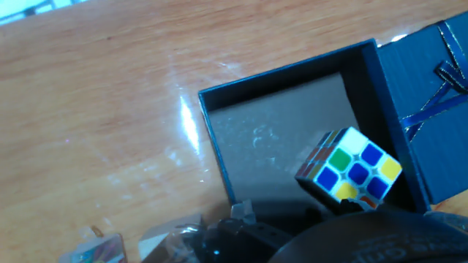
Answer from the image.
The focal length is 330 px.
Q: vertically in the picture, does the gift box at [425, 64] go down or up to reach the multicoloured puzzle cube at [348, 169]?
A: down
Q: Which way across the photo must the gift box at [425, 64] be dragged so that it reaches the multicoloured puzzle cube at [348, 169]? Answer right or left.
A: left
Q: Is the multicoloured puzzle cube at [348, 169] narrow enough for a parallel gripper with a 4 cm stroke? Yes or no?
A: no
